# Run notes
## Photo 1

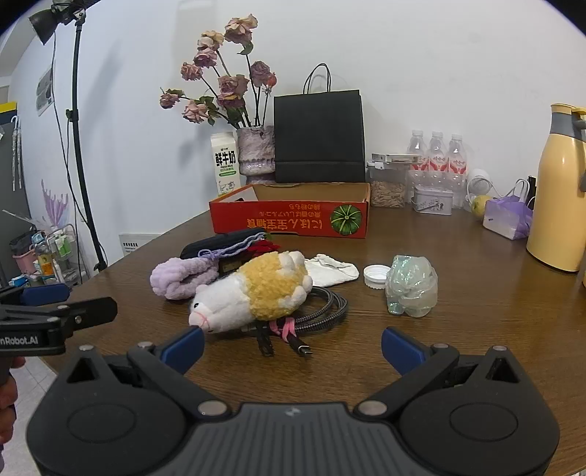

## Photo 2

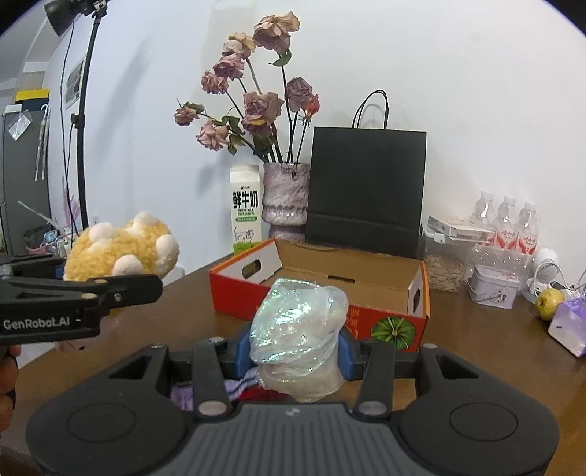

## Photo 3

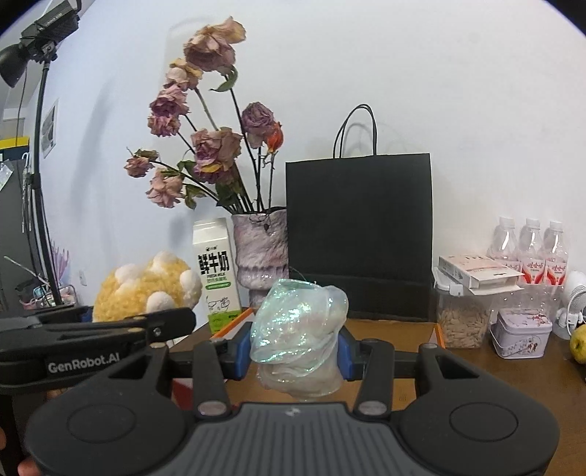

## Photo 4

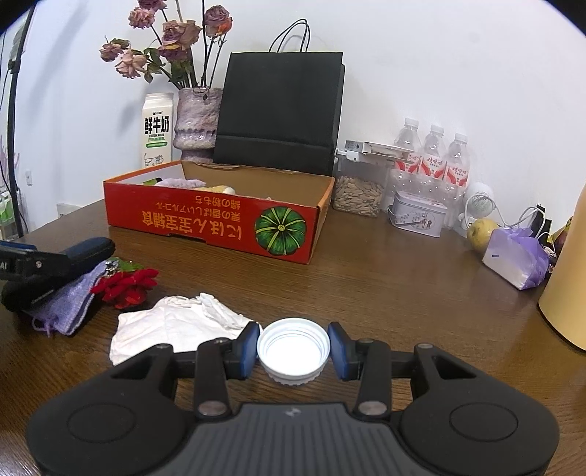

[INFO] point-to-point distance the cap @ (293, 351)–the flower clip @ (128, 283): 14.7 cm.
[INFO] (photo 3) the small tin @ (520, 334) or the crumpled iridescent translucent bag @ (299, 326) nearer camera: The crumpled iridescent translucent bag.
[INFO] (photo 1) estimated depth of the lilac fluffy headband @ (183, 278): 34.2 cm.
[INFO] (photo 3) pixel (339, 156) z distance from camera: 51.4 cm.
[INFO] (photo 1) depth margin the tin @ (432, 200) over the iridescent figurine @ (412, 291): 37.6 cm.
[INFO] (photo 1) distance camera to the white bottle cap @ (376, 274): 34.3 cm.
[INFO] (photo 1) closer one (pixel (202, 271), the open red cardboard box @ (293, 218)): Pixel (202, 271).
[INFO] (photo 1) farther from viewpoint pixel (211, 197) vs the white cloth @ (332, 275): Pixel (211, 197).
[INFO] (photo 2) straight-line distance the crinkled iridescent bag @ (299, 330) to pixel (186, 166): 92.4 cm.
